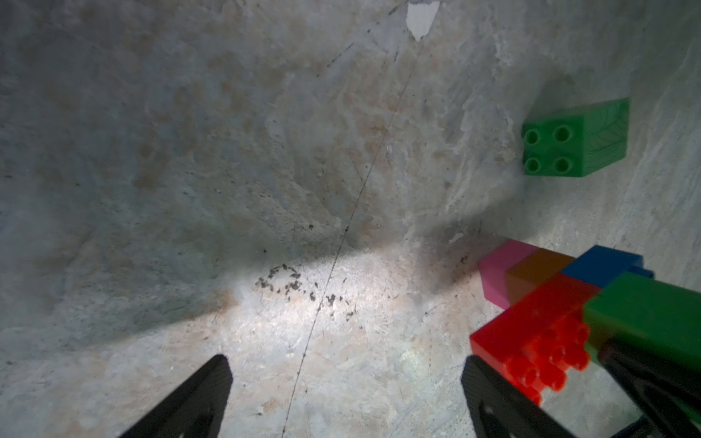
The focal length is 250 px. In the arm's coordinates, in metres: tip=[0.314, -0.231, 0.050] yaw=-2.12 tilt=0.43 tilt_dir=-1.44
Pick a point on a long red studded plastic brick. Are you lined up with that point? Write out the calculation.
Long red studded plastic brick: at (529, 342)
Going straight down, the gripper lands at: (320, 306)
Gap right in the image ≈ 0.080 m
Gap up in the image ≈ -0.001 m
Image right, in the arm's axes = (cos(yaw), sin(yaw)) = (cos(-2.12), sin(-2.12)) = (-0.522, -0.853)
Image up, in the arm's axes = (-sin(yaw), cos(yaw)) = (0.853, -0.522)
Move = gap right × image right + gap up × image up = 0.080 × (-0.522, -0.853) + (-0.001) × (0.853, -0.522) = (-0.043, -0.068) m
Target = tip + move = (0.314, -0.231) + (-0.043, -0.068) = (0.271, -0.299) m
Distance to move = √((-0.043)² + (-0.068)²) = 0.080 m
Lined up (within 0.02 m)? 0.080 ≥ 0.02, so no
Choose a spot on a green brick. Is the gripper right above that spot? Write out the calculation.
Green brick: at (575, 142)
Going straight down, the gripper lands at: (320, 306)
Gap right in the image ≈ 0.138 m
Gap up in the image ≈ 0.082 m
Image right, in the arm's axes = (cos(yaw), sin(yaw)) = (cos(-2.12), sin(-2.12)) = (-0.522, -0.853)
Image up, in the arm's axes = (-sin(yaw), cos(yaw)) = (0.853, -0.522)
Move = gap right × image right + gap up × image up = 0.138 × (-0.522, -0.853) + 0.082 × (0.853, -0.522) = (-0.002, -0.161) m
Target = tip + move = (0.314, -0.231) + (-0.002, -0.161) = (0.312, -0.392) m
Distance to move = √((-0.002)² + (-0.161)²) = 0.161 m
Lined up (within 0.02 m)? 0.161 ≥ 0.02, so no
